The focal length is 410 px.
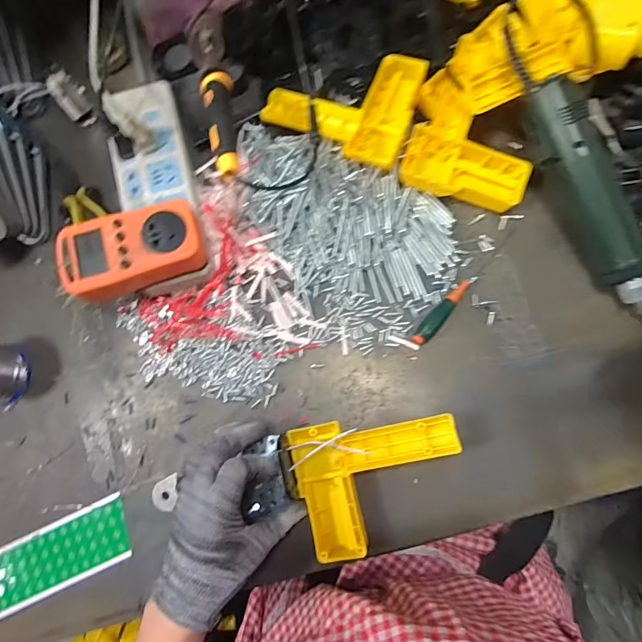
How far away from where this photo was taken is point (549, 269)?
16.19 inches

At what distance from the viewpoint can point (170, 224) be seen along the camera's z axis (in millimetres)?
370

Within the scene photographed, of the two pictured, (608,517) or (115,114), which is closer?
(115,114)

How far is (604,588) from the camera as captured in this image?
0.860 m

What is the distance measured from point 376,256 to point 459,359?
5.14 inches

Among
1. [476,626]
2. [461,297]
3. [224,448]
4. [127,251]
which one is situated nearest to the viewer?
[476,626]

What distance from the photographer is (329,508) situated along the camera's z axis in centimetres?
37.0

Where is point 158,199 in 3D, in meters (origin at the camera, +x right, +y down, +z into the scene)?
(-0.166, -0.122, 0.414)

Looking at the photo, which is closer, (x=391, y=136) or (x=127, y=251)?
(x=127, y=251)

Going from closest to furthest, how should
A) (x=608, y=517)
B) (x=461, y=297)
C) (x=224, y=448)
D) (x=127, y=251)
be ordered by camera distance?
(x=224, y=448), (x=127, y=251), (x=461, y=297), (x=608, y=517)

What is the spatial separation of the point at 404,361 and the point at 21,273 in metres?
0.441

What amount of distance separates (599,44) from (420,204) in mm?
193

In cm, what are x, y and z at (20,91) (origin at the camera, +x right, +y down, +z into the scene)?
(-34.1, -25.9, 46.1)

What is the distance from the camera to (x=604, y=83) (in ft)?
1.425

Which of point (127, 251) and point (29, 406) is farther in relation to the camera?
point (29, 406)

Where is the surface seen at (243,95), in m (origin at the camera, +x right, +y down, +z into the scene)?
(-0.089, -0.253, 0.470)

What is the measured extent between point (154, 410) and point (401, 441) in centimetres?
24.8

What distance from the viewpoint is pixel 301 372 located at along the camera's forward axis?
1.323 feet

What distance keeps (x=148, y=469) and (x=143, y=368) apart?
0.103 metres

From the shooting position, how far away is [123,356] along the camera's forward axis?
0.422 meters

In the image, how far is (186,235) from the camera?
14.37 inches

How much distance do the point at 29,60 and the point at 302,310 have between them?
45.0 centimetres

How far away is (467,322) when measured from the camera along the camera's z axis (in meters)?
0.402
